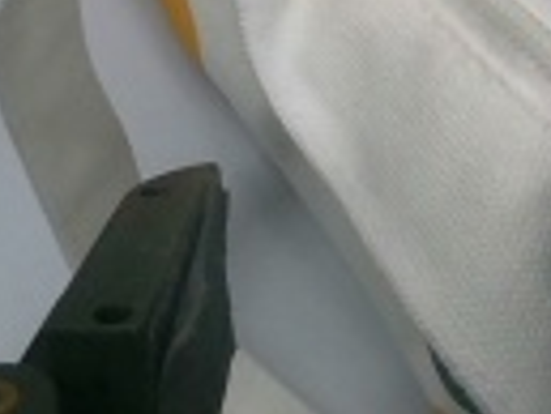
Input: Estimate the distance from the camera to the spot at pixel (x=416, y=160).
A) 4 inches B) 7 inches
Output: A) 4 inches
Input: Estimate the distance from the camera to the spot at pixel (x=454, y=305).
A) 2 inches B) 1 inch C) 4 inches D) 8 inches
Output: C) 4 inches
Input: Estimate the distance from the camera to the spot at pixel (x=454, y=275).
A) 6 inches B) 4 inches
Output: B) 4 inches
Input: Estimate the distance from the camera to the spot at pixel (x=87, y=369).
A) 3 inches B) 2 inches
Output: A) 3 inches
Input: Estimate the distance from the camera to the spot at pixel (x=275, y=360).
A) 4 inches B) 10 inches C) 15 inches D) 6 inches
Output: B) 10 inches
